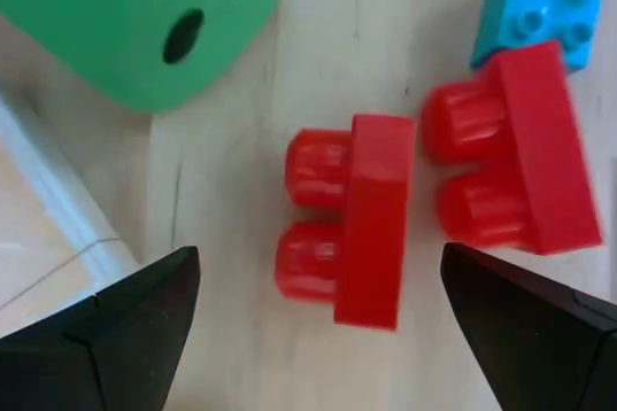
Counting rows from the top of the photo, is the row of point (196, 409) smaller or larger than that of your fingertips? Larger.
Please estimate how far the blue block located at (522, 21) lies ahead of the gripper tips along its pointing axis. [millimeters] 42 mm.
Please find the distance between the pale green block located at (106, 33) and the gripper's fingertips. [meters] 0.081 m.
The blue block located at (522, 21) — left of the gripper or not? No.
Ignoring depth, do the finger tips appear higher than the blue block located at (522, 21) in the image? No.
